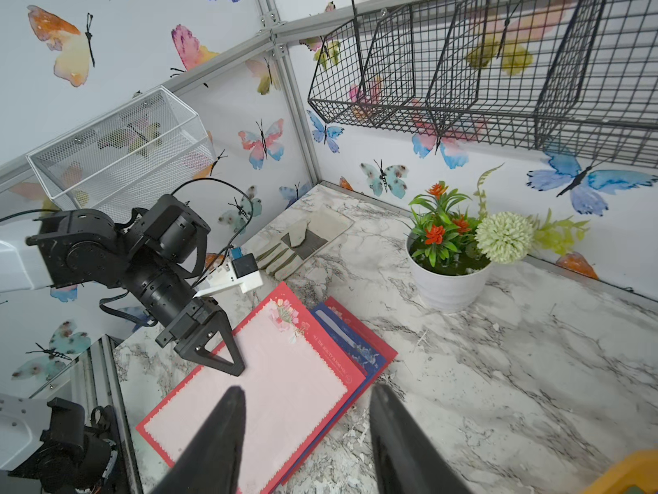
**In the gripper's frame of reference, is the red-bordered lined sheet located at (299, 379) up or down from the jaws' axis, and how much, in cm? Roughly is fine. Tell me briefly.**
The gripper should go 20 centimetres down.

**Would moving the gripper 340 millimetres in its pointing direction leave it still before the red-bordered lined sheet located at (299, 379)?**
no

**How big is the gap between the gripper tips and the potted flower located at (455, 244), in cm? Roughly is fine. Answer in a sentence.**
The straight-line distance between the gripper tips and the potted flower located at (455, 244) is 38 centimetres.

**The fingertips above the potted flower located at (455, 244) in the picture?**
No.

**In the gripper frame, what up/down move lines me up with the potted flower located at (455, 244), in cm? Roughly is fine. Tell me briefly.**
It's 9 centimetres down in the gripper's frame.

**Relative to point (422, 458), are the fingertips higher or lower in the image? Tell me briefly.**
In the image, the fingertips appear higher than point (422, 458).

